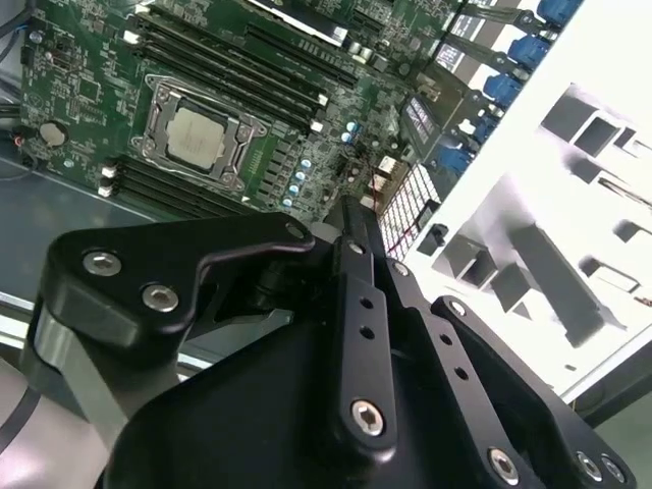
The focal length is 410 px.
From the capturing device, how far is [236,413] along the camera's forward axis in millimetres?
64

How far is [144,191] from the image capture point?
1.206 ft

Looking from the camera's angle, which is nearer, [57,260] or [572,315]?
[57,260]

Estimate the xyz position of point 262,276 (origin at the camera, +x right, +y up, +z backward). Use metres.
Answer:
(-0.017, -0.009, -0.109)

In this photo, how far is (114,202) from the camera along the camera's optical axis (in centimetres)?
37.1

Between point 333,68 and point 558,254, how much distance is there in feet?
0.81

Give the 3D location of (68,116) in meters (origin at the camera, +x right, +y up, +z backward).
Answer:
(-0.215, 0.105, -0.336)

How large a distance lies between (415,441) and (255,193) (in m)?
0.32

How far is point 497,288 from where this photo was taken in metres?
0.42

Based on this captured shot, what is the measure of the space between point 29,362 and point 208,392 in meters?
0.05

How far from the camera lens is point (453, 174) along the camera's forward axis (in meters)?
0.21

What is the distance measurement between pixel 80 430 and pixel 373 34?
45.5cm

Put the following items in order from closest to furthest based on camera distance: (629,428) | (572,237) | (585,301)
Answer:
(585,301) < (572,237) < (629,428)

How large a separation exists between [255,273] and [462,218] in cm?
13.2

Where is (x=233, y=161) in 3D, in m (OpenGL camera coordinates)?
(-0.078, 0.069, -0.347)

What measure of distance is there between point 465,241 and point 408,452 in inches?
13.93

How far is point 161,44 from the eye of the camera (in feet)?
0.99

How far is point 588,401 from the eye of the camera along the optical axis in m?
1.79

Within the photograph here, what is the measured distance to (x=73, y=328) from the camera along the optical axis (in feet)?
0.24

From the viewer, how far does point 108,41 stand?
0.30 m

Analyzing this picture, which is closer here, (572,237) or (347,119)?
(347,119)

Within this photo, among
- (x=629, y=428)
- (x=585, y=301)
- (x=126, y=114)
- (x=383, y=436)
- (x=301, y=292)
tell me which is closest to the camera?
(x=383, y=436)

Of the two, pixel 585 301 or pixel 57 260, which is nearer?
pixel 57 260
